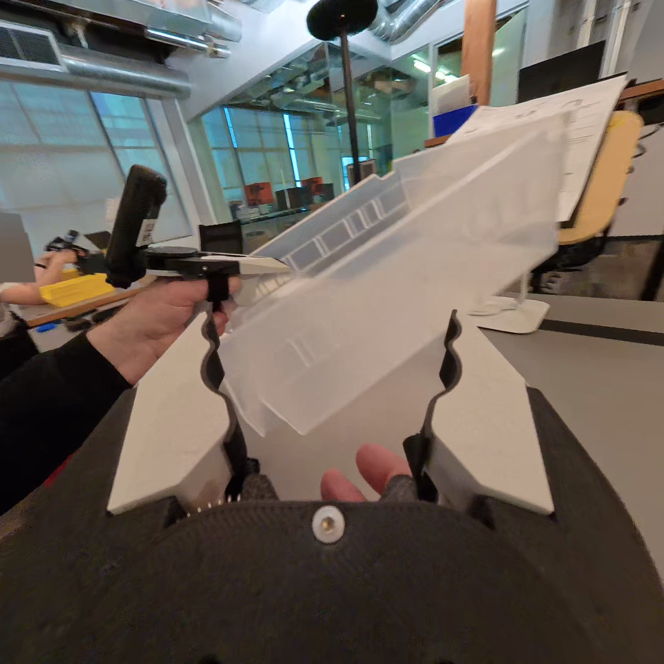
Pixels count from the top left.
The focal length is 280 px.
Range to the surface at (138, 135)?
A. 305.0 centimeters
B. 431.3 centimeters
B

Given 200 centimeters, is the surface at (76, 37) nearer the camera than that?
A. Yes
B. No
B

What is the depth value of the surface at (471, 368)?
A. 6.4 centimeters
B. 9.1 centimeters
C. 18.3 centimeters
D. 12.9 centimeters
B

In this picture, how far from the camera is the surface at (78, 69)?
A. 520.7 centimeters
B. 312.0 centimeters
B

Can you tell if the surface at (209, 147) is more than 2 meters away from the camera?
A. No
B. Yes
B

